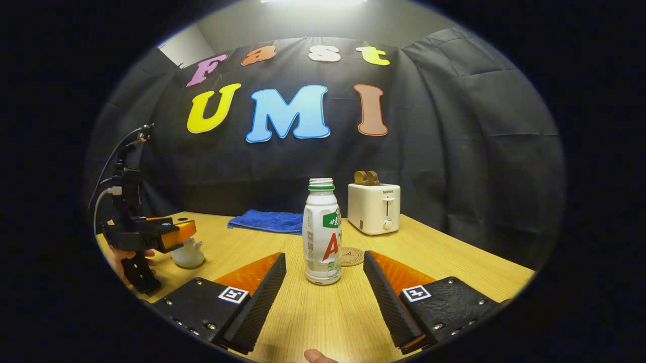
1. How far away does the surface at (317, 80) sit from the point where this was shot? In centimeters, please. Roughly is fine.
61 cm.
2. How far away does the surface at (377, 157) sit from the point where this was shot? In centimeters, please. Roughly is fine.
67 cm.
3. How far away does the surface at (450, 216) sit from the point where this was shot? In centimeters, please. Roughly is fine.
54 cm.
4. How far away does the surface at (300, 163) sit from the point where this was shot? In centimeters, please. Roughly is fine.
63 cm.
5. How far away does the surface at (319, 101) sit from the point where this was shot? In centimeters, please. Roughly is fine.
61 cm.
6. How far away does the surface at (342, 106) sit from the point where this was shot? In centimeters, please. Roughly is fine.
63 cm.
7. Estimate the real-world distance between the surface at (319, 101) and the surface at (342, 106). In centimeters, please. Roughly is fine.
11 cm.
